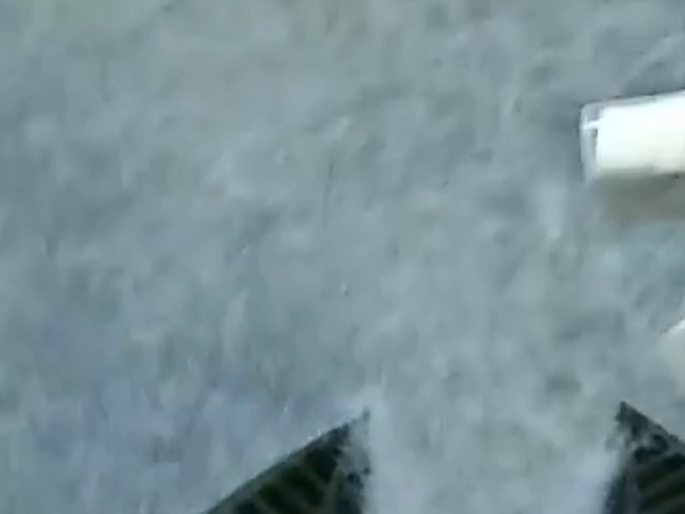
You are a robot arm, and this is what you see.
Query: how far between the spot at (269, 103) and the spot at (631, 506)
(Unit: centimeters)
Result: Close to 17 centimeters.
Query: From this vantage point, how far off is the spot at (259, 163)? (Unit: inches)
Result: Roughly 10 inches.
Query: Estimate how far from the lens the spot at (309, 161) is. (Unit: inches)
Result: The depth is 10 inches.
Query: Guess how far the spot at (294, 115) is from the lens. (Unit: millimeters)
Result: It's roughly 253 millimeters from the lens.
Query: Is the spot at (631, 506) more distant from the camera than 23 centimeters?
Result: No.
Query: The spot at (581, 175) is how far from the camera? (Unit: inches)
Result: Close to 9 inches.
